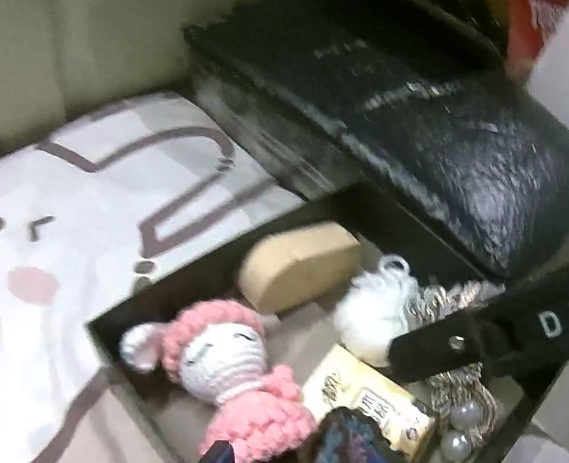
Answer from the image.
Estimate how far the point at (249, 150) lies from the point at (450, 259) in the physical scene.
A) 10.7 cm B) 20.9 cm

B

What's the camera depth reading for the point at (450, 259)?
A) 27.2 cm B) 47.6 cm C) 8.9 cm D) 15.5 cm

A

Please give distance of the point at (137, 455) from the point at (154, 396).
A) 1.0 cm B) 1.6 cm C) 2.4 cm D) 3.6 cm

D

